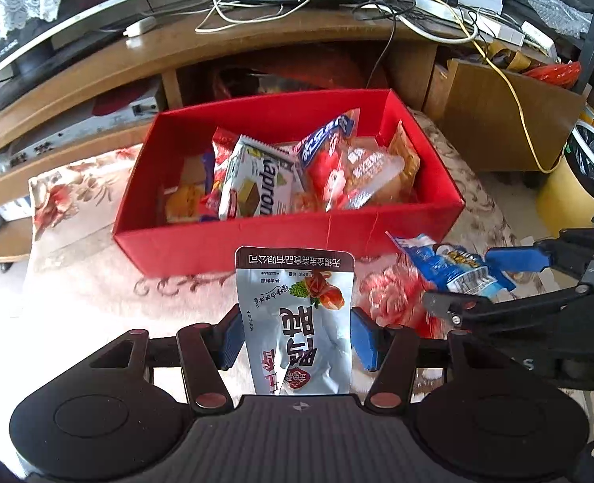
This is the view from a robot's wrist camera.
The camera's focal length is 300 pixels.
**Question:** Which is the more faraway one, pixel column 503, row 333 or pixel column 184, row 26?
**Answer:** pixel column 184, row 26

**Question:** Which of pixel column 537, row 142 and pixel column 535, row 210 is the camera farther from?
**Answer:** pixel column 535, row 210

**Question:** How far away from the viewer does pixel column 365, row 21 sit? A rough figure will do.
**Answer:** approx. 323 mm

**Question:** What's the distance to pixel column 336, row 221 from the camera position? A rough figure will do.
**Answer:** approx. 212 mm

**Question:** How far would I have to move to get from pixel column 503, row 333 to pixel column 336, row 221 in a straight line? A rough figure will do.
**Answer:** approx. 136 mm

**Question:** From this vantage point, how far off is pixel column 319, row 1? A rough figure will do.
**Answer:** approx. 355 mm

